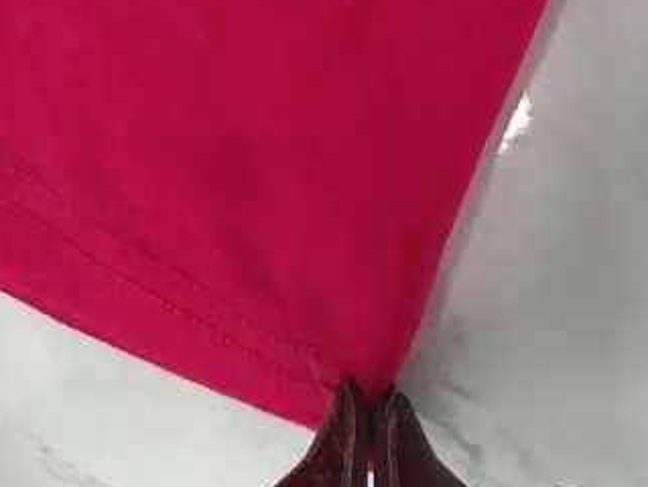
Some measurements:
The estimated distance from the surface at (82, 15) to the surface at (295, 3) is 4.4 centimetres.
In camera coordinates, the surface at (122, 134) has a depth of 15.2 centimetres.
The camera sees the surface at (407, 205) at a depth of 13.1 centimetres.
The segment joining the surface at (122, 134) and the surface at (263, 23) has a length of 3.8 centimetres.
